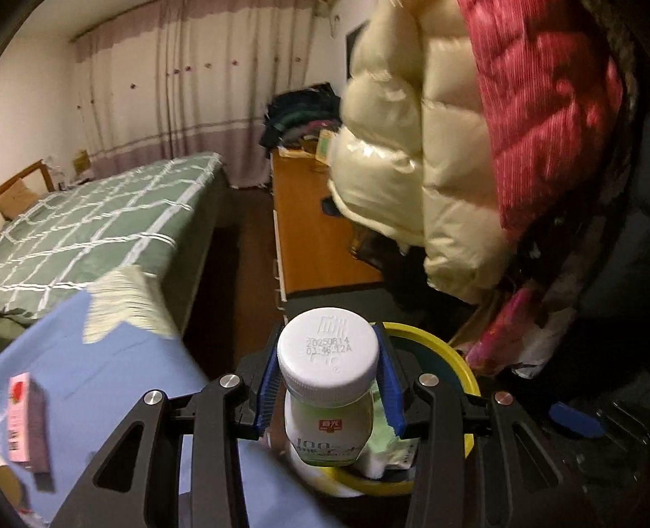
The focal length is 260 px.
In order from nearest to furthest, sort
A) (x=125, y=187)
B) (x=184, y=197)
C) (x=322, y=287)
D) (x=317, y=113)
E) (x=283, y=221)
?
(x=322, y=287), (x=283, y=221), (x=184, y=197), (x=125, y=187), (x=317, y=113)

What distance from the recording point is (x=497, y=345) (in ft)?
0.778

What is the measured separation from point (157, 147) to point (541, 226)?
310.9cm

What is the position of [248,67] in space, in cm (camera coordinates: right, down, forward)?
(-76.5, -199.2, 198.7)

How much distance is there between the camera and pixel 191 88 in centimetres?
195.5

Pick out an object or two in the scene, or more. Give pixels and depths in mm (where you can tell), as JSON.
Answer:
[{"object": "pink carton", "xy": [25, 417]}, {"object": "cream puffer jacket", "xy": [407, 160], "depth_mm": 259}, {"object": "yellow-rimmed bin", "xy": [462, 362], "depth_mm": 292}, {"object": "green checked cover", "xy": [95, 227]}, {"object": "blue bedspread", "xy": [129, 371], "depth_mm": 207}, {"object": "white plastic bottle", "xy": [327, 396], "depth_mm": 85}]

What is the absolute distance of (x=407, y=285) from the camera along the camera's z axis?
41.6cm

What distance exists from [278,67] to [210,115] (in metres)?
0.881

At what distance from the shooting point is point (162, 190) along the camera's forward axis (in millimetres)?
1134

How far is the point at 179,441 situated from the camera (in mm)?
61

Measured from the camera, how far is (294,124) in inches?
74.04

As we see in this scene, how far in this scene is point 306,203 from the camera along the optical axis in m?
0.982

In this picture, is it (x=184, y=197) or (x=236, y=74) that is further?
(x=236, y=74)

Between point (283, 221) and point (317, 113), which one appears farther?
point (317, 113)

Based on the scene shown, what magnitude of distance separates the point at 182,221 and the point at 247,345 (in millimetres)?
654

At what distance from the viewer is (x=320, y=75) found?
2.190 meters

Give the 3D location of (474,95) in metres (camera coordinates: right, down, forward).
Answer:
(0.141, -0.161, 0.177)
